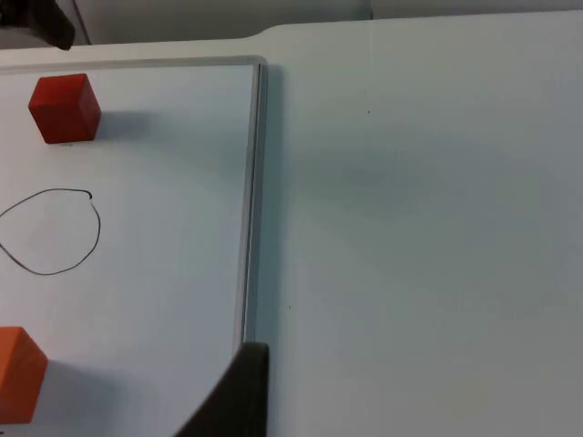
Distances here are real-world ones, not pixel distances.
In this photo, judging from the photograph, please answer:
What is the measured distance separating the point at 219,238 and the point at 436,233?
18.9cm

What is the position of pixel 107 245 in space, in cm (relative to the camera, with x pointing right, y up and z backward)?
(-16.1, -1.0, -48.9)

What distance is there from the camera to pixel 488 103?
59.3 centimetres

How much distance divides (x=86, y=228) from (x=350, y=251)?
23.7 cm

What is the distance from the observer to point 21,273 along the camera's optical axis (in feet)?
1.556

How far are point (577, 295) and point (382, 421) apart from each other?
187 mm

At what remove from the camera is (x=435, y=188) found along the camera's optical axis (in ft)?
1.695

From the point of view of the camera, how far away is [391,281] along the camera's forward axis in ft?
1.484

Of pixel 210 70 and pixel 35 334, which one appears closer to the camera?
pixel 35 334

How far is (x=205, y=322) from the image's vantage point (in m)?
0.434

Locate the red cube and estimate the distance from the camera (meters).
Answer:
(64, 108), 0.549 meters

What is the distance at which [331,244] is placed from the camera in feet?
1.580

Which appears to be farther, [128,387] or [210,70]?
[210,70]

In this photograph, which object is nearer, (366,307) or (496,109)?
(366,307)

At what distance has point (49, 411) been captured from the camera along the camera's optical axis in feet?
1.296

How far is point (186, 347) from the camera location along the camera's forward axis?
42.1 centimetres

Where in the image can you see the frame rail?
(252, 201)

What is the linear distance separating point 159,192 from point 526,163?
1.145 ft

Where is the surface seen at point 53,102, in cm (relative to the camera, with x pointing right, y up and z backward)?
(-23.0, 12.9, -54.4)
